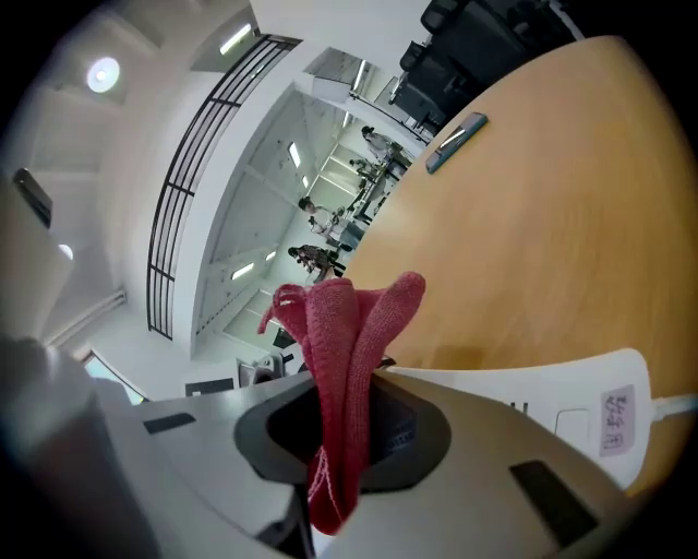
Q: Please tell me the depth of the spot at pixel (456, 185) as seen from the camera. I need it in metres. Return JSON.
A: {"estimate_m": 0.20}
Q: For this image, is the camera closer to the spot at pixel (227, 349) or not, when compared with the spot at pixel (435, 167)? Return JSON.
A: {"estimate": false}
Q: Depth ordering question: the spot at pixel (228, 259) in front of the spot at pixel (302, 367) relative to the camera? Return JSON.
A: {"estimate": false}
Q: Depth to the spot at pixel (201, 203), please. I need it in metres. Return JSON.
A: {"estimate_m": 1.81}
